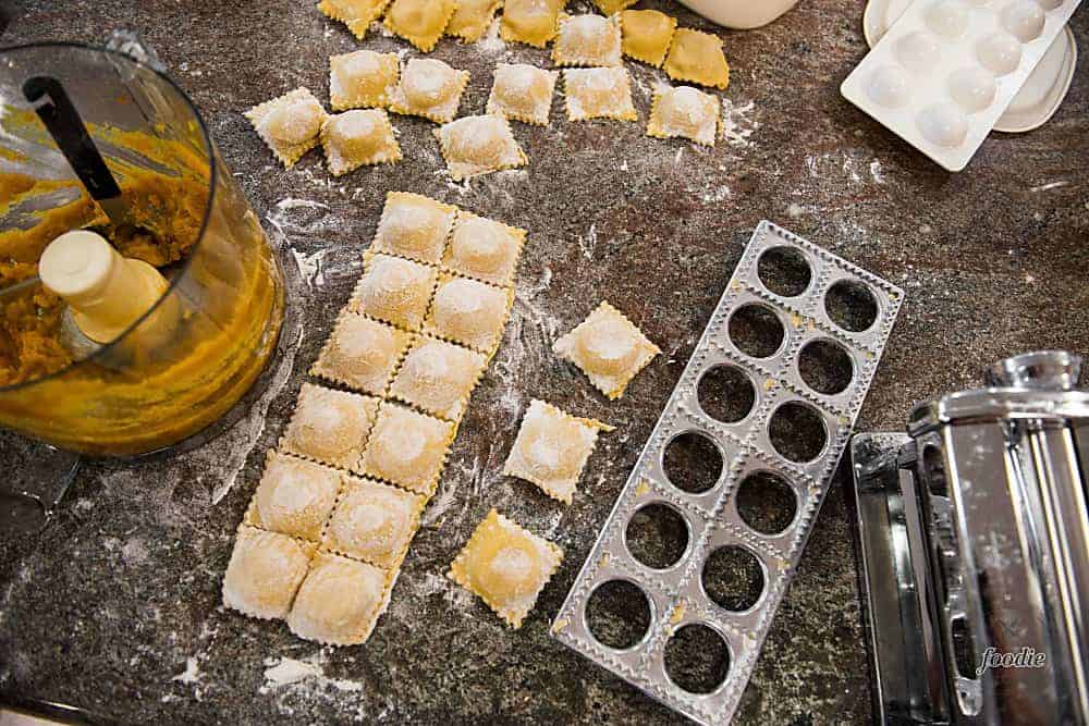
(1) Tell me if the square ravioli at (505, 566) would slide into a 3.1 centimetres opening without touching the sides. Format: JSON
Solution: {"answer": false}
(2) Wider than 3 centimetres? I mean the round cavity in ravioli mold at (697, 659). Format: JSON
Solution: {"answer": true}
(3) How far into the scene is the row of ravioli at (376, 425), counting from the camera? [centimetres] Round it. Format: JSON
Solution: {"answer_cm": 72}
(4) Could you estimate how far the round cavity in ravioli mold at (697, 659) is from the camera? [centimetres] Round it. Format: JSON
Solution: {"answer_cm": 69}
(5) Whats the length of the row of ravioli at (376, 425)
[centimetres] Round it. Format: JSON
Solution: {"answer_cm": 28}
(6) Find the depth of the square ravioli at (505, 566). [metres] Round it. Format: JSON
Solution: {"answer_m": 0.68}
